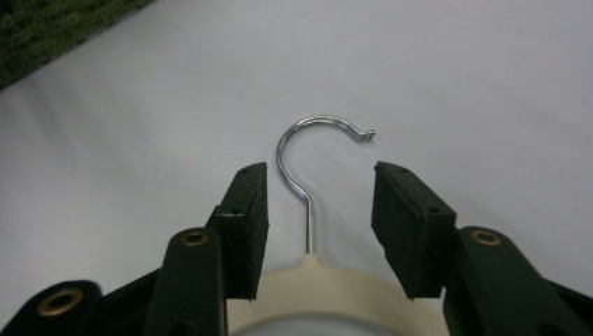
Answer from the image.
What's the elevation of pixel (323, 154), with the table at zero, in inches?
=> 0.0
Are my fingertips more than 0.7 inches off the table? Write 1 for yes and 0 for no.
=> 1
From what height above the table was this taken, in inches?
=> 5.6
